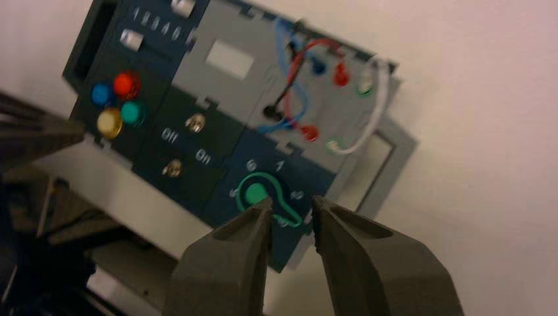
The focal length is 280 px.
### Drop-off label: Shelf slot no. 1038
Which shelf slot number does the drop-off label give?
Slot no. 1038

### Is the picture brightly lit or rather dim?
Rather dim, and a bit blurry.

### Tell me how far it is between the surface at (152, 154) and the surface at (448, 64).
0.34 metres

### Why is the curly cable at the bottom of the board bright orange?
It isn't orange; it's green.

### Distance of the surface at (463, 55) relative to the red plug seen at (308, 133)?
0.20 metres

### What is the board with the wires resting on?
It rests on a plain, light-coloured flat surface.

